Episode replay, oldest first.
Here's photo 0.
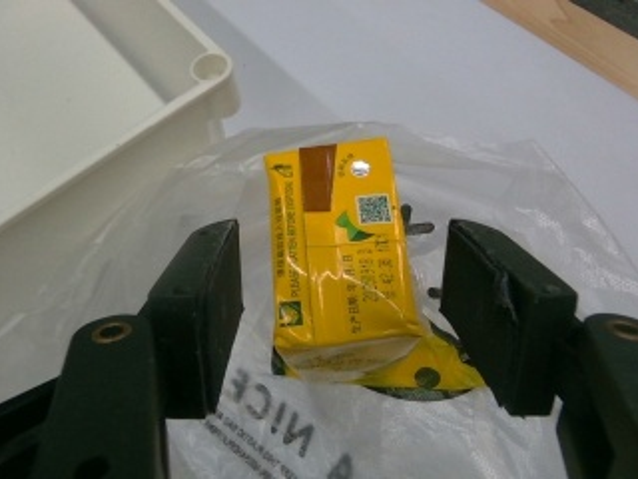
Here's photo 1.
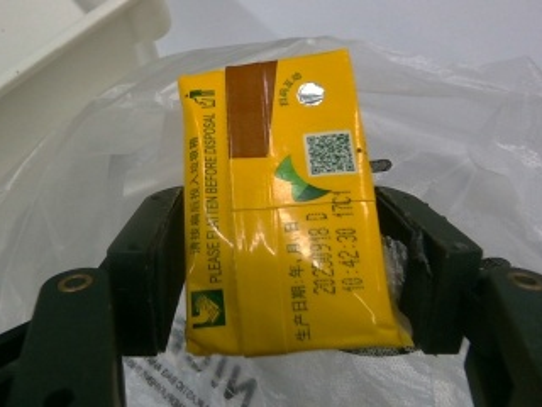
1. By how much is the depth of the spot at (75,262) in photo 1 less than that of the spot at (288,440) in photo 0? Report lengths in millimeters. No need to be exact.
34
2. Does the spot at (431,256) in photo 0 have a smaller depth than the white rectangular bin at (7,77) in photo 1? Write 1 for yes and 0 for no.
0
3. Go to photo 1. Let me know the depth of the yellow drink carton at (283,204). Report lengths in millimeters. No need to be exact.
73
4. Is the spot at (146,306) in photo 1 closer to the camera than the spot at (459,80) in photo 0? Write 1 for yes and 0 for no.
1
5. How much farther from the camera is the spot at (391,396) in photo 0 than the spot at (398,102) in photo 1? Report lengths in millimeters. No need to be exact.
29
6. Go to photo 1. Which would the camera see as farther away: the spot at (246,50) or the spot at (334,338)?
spot at (246,50)
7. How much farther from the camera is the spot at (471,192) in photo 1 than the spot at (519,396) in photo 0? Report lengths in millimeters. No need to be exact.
96
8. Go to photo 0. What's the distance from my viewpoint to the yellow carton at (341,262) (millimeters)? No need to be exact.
122
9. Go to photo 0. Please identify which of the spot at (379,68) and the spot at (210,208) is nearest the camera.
spot at (210,208)
